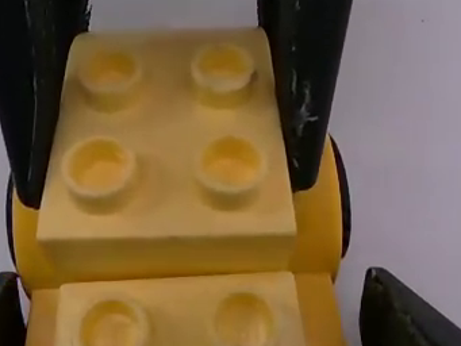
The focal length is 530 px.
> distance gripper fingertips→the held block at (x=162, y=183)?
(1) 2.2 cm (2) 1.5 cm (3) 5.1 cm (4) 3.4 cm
(4) 3.4 cm
